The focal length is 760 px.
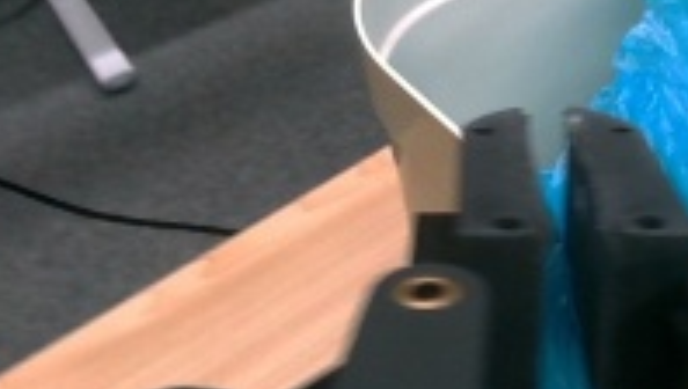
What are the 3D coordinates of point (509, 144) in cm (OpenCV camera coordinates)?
(2.3, -0.7, 10.4)

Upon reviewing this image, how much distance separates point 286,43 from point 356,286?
1.205 m

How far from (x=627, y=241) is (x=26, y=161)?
1.520 m

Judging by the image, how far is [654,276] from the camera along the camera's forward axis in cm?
7.3

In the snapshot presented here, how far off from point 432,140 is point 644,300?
0.069 m

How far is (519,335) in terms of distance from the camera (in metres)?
0.080

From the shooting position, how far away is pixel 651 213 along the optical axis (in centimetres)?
7.6

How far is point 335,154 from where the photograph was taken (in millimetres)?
1386

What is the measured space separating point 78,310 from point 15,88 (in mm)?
586

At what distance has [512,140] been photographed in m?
0.105

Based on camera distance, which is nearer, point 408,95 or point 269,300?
point 408,95

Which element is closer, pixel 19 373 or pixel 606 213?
pixel 606 213

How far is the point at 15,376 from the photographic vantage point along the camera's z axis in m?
0.463

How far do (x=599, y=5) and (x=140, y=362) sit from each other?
0.338 m

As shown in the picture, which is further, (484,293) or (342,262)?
(342,262)

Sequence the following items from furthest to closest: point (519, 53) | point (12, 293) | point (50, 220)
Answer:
point (50, 220) > point (12, 293) > point (519, 53)

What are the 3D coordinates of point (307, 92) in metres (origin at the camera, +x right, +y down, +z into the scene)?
(-0.066, -0.202, 1.497)

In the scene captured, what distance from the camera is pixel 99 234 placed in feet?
4.391

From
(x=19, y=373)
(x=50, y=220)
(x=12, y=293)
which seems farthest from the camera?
(x=50, y=220)

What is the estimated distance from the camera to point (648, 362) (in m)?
0.076

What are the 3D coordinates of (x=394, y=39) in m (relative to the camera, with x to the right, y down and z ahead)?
(0.013, -0.038, 0.182)

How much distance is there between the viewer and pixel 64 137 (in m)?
1.500

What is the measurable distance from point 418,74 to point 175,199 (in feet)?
3.972
